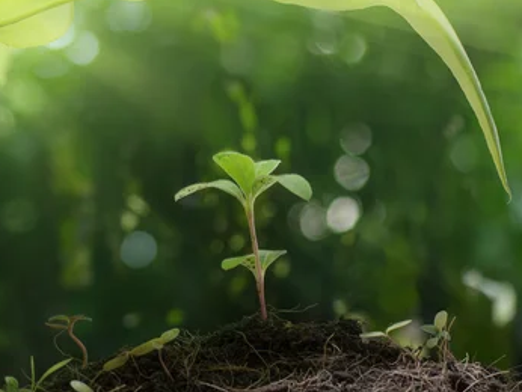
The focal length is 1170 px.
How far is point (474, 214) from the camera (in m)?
0.514
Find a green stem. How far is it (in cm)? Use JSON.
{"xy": [257, 260], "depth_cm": 44.6}
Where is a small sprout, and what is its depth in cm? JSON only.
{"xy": [246, 196], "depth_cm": 45.1}
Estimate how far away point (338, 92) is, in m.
0.510
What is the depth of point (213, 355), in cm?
43.9
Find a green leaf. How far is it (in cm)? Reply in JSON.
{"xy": [213, 184], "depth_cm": 44.1}
